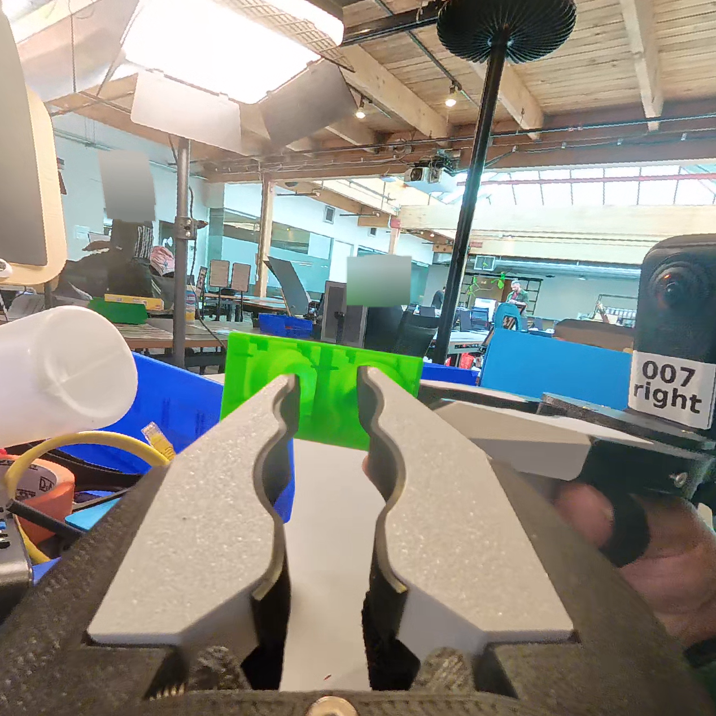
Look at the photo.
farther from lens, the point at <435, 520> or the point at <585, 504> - The point at <585, 504>.
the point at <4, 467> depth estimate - 282 millimetres.
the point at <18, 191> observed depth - 524 millimetres.
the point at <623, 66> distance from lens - 4744 millimetres.
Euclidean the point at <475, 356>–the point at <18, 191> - 4244 millimetres.
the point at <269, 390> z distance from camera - 119 millimetres.
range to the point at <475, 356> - 4496 millimetres.
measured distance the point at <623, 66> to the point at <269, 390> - 5794 millimetres.
